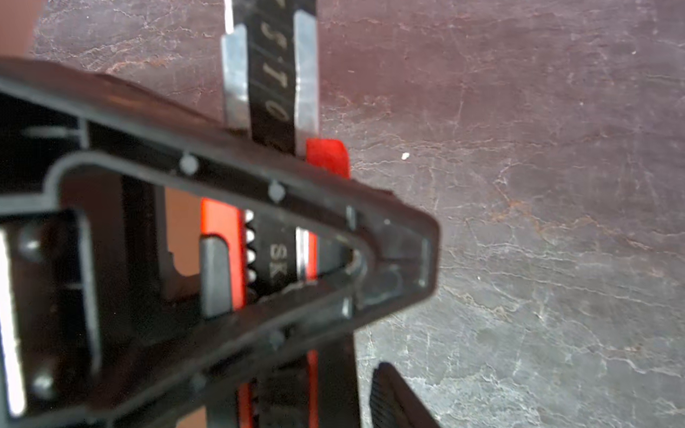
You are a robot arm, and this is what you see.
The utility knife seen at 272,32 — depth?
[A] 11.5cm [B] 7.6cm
[B] 7.6cm
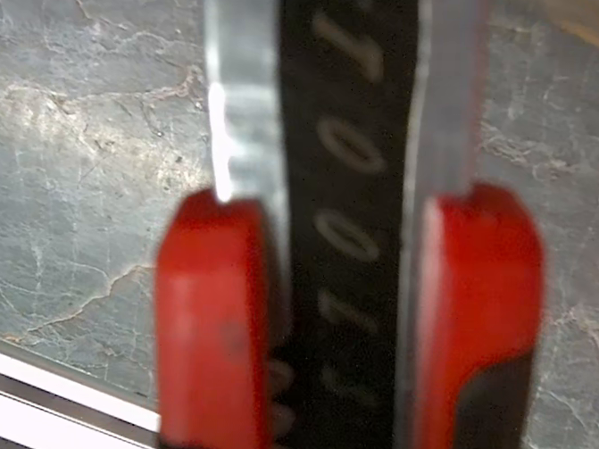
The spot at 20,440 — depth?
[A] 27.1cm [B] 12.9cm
[A] 27.1cm
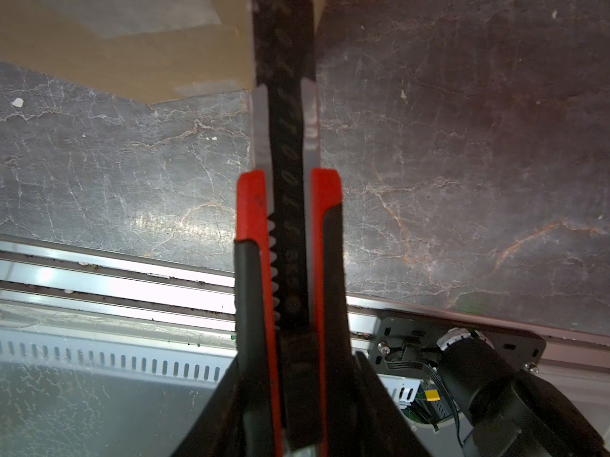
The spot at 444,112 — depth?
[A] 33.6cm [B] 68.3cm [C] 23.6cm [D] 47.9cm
[C] 23.6cm
